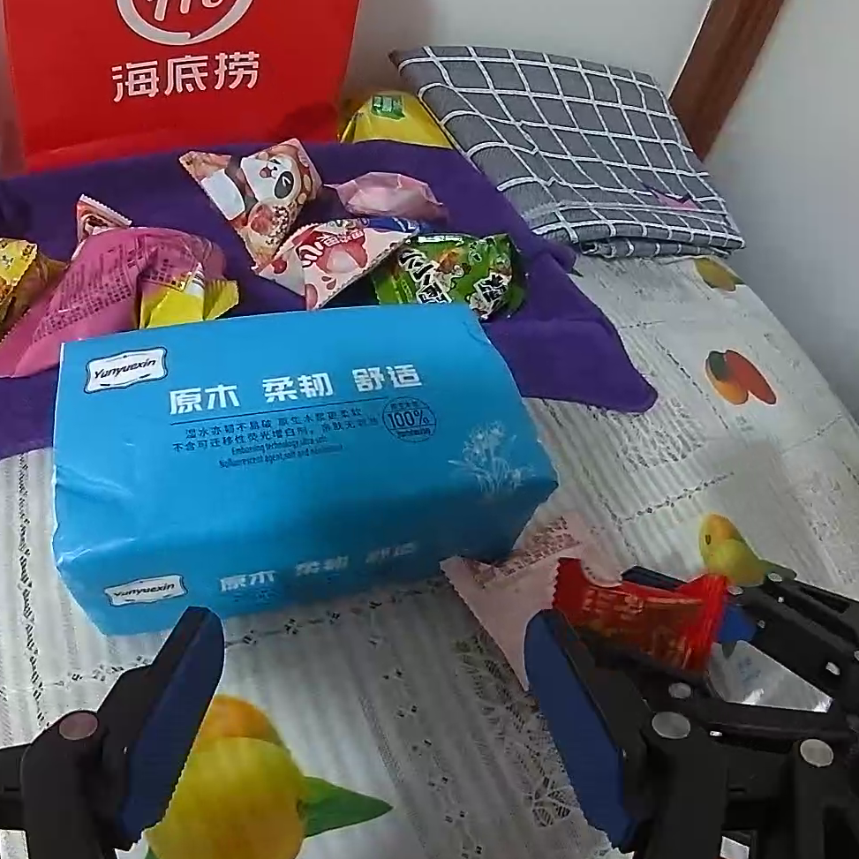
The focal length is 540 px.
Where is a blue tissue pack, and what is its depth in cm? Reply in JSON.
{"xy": [252, 463], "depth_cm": 14.6}
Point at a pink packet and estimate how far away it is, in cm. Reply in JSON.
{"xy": [380, 192], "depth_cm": 30.0}
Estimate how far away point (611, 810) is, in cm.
6.4
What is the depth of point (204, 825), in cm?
13.7
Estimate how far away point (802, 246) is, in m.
0.44
